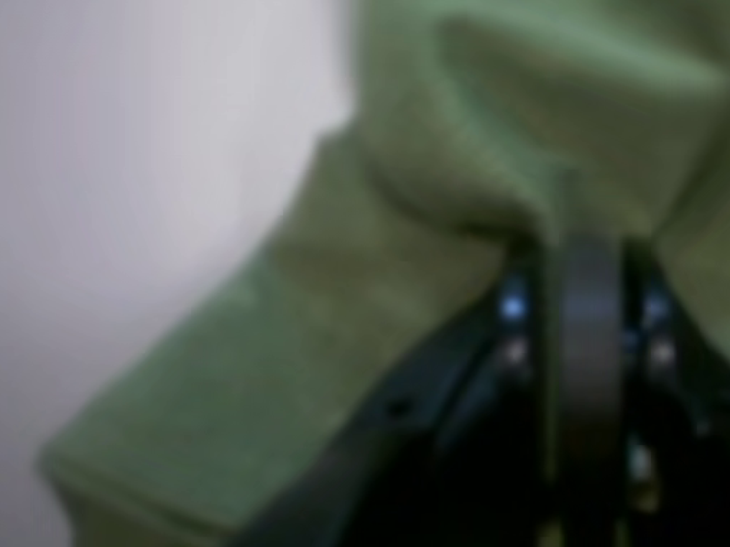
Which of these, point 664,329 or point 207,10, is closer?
point 664,329

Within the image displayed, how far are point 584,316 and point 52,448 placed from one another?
123mm

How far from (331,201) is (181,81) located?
4.2 centimetres

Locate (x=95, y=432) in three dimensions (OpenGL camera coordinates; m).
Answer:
(-0.051, -0.032, -0.170)

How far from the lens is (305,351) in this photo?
0.15 m

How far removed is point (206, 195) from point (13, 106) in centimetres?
5.0

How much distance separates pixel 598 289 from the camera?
99mm

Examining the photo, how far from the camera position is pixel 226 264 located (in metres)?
0.16

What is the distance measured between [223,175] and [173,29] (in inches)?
1.22

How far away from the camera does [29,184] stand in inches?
7.18

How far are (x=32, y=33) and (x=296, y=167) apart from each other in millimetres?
69

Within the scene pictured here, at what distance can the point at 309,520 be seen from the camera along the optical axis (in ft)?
0.23

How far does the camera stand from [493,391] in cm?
8.9

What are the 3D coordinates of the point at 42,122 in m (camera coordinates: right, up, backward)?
(-0.062, 0.030, -0.181)

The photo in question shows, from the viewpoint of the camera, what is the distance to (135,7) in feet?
0.56

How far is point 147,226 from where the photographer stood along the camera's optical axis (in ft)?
0.55

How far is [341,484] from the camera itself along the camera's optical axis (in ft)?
0.25

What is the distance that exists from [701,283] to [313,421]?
0.07 m

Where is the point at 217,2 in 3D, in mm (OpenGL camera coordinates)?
(-25, 50, -162)
